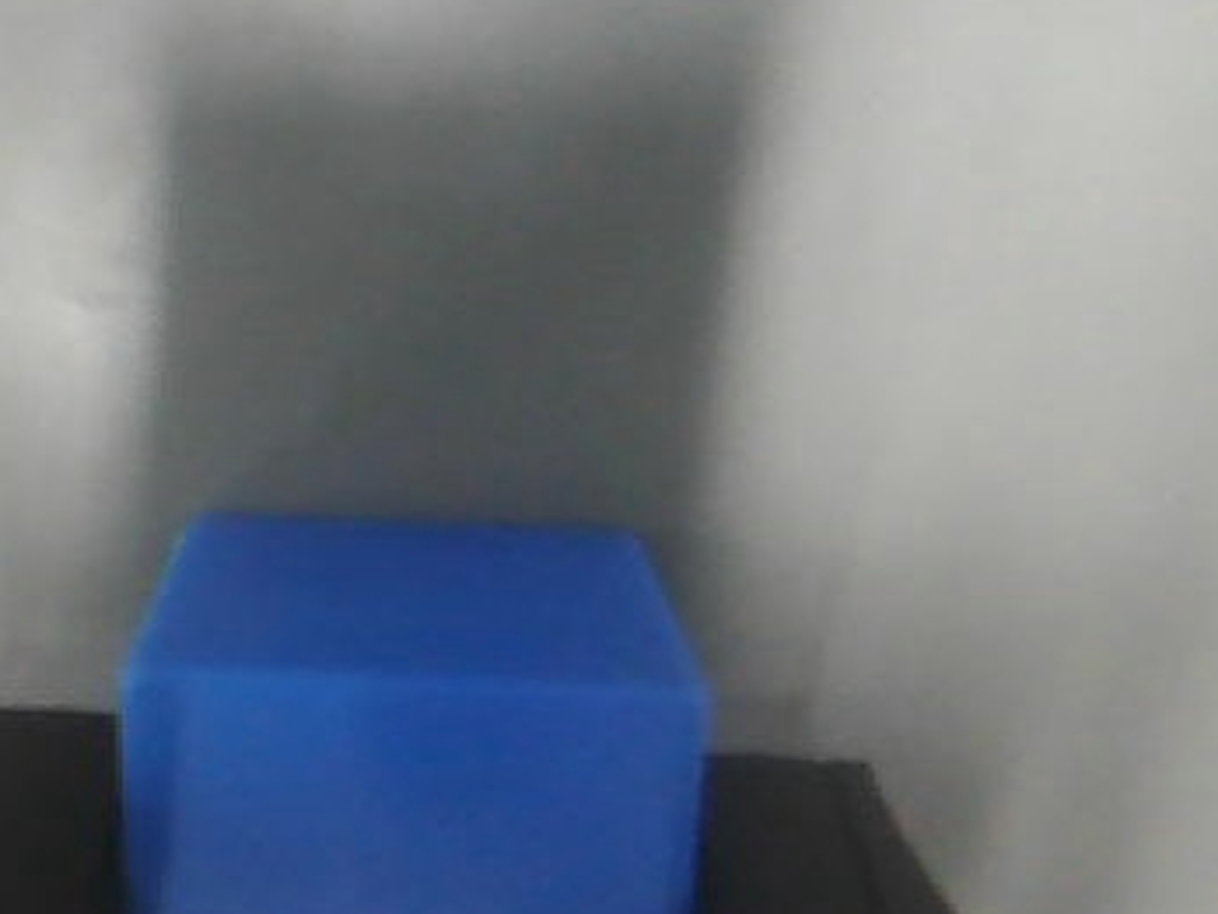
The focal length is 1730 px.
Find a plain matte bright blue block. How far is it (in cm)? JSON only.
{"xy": [414, 740], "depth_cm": 10.2}
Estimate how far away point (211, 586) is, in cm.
11.9
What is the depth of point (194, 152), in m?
0.128
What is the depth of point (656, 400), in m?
0.134
